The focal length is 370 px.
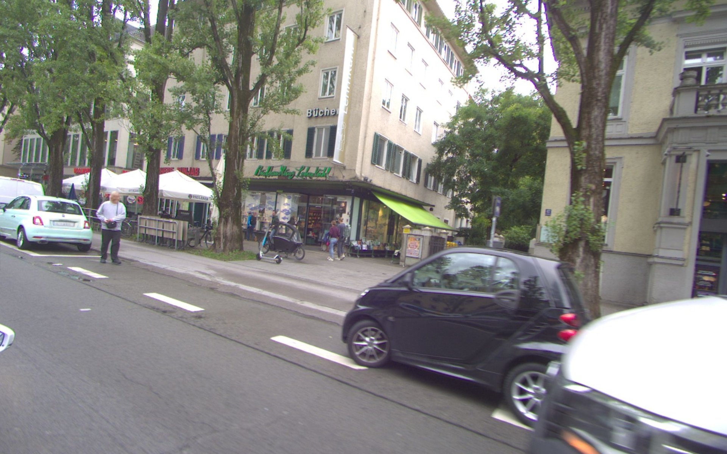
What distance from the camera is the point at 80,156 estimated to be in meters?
35.9

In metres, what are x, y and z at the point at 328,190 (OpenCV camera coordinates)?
(-1.88, -2.30, 19.11)

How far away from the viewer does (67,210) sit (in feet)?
36.2

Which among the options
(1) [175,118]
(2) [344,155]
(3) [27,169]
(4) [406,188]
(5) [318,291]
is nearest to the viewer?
(5) [318,291]

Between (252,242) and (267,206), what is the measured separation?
3.27m

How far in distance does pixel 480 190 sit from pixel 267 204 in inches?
503

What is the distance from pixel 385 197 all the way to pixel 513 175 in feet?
24.6

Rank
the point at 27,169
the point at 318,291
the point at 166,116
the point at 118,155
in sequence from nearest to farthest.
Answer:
the point at 318,291
the point at 166,116
the point at 118,155
the point at 27,169

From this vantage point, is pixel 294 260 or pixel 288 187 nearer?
pixel 294 260

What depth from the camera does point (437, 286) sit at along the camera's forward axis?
4.65 metres

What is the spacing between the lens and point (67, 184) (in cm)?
2269

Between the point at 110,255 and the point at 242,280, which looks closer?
the point at 242,280

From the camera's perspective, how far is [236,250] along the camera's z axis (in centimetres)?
1392

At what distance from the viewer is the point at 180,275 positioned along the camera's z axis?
9197 mm

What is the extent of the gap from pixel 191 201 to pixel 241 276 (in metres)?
15.0

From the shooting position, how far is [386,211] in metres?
22.1

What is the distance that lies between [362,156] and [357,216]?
9.66 feet

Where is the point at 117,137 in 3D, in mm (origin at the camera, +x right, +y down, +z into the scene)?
(-21207, -8181, 31968)

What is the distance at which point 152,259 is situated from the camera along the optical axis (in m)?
11.1

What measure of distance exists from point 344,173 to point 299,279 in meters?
9.84

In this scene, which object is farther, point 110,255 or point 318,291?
point 110,255

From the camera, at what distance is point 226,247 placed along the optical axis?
45.3 feet

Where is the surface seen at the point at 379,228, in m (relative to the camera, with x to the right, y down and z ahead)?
(0.86, -0.51, 21.75)
